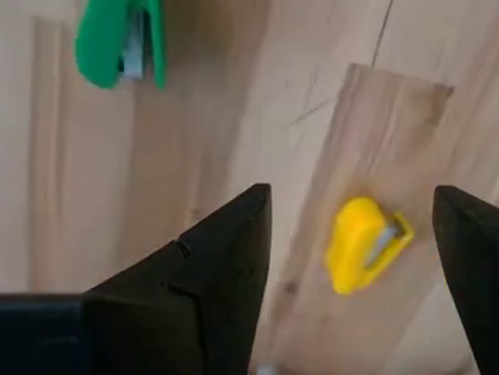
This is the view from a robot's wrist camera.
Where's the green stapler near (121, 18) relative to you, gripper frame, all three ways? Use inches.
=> 2.5 inches to the left / 1.7 inches up / 1.1 inches forward.
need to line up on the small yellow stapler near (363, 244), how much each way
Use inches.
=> 0.3 inches to the right / 1.8 inches down.
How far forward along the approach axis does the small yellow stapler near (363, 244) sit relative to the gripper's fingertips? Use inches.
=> 2.2 inches.
